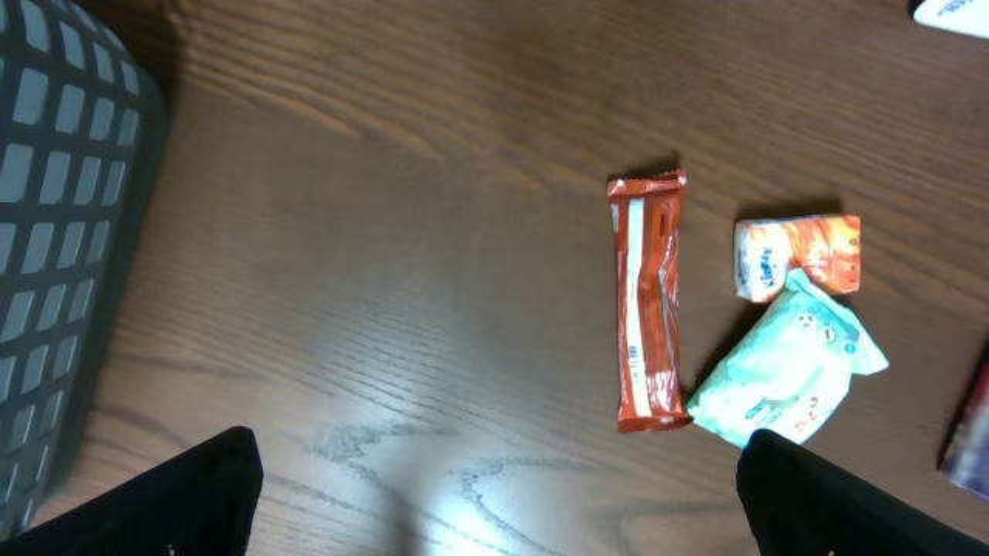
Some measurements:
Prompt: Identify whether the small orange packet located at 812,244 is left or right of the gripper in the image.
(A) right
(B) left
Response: A

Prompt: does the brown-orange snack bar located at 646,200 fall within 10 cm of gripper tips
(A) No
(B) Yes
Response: A

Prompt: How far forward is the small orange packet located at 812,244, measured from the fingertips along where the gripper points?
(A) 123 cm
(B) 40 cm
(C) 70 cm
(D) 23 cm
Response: D

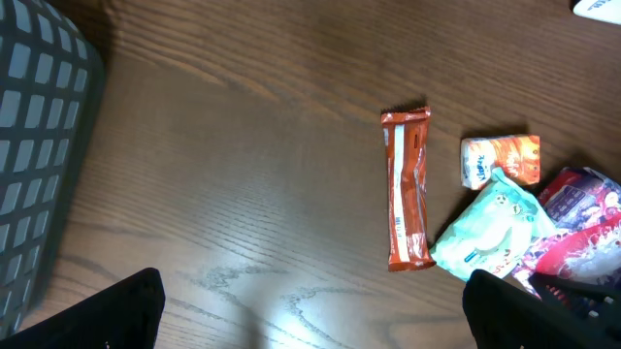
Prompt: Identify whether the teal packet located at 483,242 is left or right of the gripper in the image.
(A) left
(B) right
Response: B

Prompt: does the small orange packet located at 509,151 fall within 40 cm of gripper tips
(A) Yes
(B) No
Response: A

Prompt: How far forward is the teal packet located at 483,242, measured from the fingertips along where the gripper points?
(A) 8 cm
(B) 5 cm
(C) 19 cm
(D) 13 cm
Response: C

